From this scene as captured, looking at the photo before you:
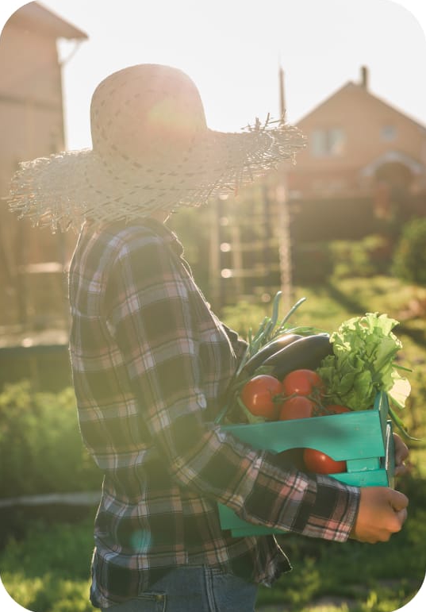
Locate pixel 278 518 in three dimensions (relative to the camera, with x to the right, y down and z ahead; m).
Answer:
(0.12, 0.39, 1.35)

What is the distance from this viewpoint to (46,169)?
1691mm

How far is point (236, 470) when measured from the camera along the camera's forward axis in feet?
4.34

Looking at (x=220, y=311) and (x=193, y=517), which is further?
(x=220, y=311)

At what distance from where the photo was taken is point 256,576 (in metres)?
1.54

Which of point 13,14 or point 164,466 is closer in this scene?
point 164,466

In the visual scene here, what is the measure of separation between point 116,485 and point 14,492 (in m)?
3.57

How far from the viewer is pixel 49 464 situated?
4.85 meters

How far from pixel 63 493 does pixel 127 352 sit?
3.67 metres

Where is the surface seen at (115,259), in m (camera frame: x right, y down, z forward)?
(-0.18, -0.08, 1.35)

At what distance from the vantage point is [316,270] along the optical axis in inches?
481

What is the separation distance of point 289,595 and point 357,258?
387 inches

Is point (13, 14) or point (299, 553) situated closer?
point (299, 553)

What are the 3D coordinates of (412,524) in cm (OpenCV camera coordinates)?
(112, 122, 409)

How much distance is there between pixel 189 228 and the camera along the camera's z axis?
38.8 ft

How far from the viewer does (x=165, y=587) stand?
1453 mm

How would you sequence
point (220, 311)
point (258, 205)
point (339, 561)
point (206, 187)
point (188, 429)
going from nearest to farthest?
point (188, 429)
point (206, 187)
point (339, 561)
point (220, 311)
point (258, 205)

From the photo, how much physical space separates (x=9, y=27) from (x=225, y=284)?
409cm

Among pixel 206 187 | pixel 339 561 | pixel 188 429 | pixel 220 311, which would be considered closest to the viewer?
pixel 188 429

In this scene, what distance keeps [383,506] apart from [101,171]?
2.86 ft

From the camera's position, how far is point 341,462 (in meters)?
1.45

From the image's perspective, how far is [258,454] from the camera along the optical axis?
1.35m

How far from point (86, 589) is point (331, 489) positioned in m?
2.72
